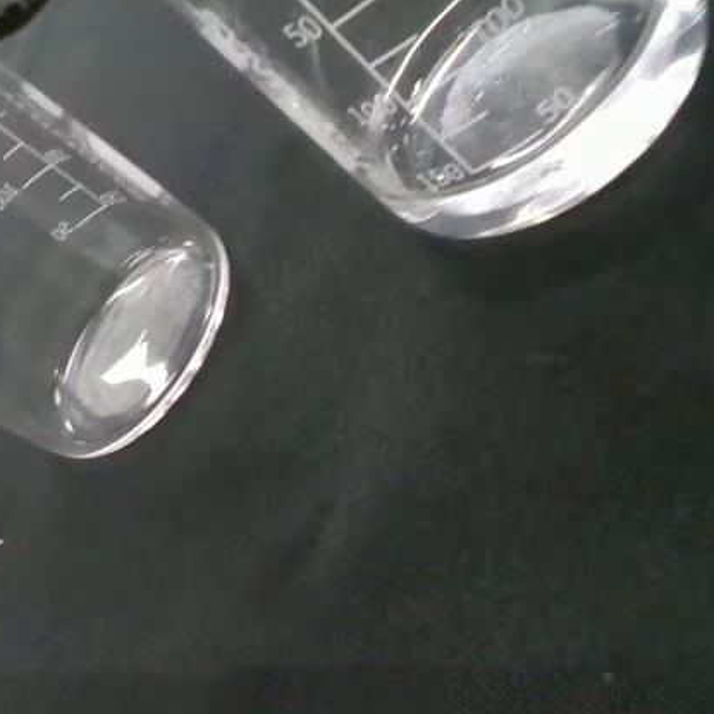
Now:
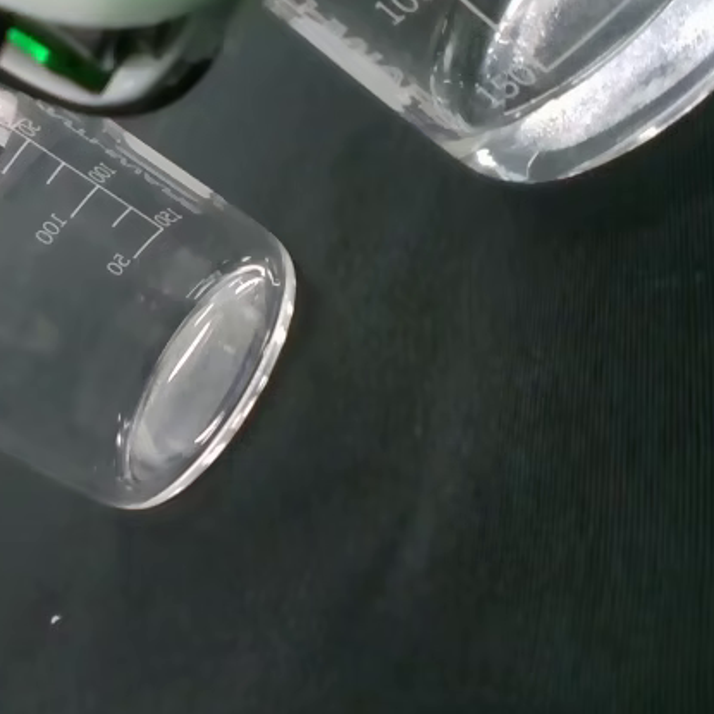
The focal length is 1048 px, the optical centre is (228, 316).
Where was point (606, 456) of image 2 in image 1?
[487, 489]
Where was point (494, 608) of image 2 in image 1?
[395, 593]
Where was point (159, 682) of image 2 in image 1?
[104, 613]
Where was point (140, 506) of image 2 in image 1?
[79, 456]
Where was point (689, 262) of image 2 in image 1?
[560, 343]
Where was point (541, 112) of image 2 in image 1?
[462, 195]
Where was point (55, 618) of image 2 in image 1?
out of view
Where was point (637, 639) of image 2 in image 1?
[499, 632]
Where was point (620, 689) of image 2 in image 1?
[485, 666]
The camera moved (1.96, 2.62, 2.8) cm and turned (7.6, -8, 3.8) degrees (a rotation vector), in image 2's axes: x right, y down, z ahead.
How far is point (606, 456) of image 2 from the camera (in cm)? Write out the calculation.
In image 1: (487, 489)
Lens distortion: small
Corrected for the turn = (487, 489) rotated by (-7.6, 8, -3.8) degrees = (677, 624)
Shift in y = 624 - 456 = 168 px
Pixels from centre = 624 - 316 = 308 px
Depth = (focal length * move down - pixels from centre * move ahead) / shift = (1048 * 2.62 - 308 * 2.8) / 168 = (2745.76 - 862.4) / 168 = 1883.36 / 168 = 11.2 cm
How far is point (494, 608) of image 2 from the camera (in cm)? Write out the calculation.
In image 1: (395, 593)
Lens distortion: small
Corrected for the turn = (395, 593) rotated by (-7.6, 8, -3.8) degrees = (586, 743)
Shift in y = 743 - 608 = 135 px
Pixels from centre = 743 - 316 = 427 px
Depth = (focal length * move down - pixels from centre * move ahead) / shift = (1048 * 2.62 - 427 * 2.8) / 135 = (2745.76 - 1195.6) / 135 = 1550.16 / 135 = 11.5 cm
